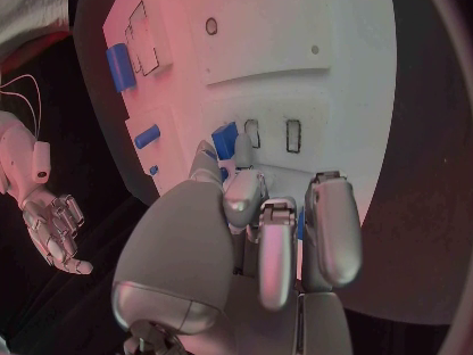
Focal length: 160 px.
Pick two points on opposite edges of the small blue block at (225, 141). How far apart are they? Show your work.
Actual size ≈ 2.0 cm
Edge pixels: (215, 145), (236, 138)
Size in pixels = sqrt((236 - 215)^2 + (145 - 138)^2) = 22 px
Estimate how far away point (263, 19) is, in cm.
8.5
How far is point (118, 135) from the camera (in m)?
0.333
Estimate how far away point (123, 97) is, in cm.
23.9
